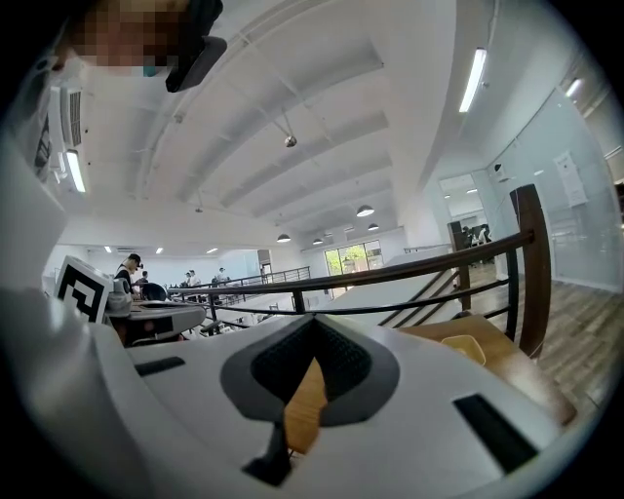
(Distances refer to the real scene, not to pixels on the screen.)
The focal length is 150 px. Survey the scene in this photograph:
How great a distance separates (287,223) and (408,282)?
219.44 inches

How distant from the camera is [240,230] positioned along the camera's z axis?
5438mm

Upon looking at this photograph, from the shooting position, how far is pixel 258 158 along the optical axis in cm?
334.7

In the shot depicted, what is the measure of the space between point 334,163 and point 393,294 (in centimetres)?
378.6

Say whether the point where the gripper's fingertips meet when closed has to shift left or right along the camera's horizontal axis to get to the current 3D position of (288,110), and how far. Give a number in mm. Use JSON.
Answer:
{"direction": "left", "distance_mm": 471}

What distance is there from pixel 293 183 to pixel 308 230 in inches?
105.76

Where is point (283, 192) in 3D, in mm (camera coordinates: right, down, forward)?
(-1157, -1847, 5066)

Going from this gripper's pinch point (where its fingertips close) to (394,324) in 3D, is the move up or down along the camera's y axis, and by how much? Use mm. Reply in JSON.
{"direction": "down", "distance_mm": 1235}

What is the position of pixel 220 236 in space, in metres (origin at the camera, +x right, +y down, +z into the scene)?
(-3.524, -0.269, 4.915)

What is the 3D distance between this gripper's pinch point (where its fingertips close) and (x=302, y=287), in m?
0.920

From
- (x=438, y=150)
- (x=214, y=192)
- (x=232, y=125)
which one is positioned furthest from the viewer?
(x=214, y=192)

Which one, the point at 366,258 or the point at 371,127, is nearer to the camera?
the point at 371,127

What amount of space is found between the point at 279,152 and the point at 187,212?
3.891 meters

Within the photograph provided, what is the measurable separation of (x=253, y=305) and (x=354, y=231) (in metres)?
5.145

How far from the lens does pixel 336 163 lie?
402.0 cm

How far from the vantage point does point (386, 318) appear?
6.843 ft

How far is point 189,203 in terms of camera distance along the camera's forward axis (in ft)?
13.551

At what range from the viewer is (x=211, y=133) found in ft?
7.213

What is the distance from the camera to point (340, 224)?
6.576m

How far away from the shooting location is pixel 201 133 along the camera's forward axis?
6.898ft

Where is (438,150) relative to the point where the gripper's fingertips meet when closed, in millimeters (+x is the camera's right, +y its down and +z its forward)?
(1651, -1298, 1307)

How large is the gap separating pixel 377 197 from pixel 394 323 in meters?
5.165

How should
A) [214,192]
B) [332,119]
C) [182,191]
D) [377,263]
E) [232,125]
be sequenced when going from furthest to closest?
[377,263], [214,192], [182,191], [332,119], [232,125]

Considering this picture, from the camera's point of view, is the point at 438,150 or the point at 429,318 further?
the point at 429,318

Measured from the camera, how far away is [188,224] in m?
4.168

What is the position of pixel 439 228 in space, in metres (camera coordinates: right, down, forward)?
(2.651, -0.321, 2.581)

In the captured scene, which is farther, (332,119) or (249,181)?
(249,181)
